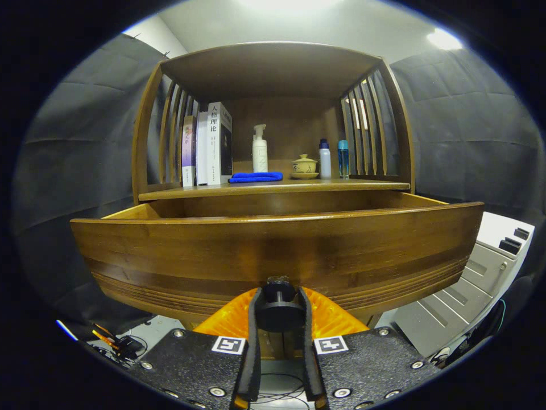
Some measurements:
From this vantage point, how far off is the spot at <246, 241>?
137 mm
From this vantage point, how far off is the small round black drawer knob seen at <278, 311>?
108 mm
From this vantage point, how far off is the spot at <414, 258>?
143 mm
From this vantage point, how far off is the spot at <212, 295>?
149 mm
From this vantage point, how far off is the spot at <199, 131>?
443 mm
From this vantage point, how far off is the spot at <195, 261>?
141 mm
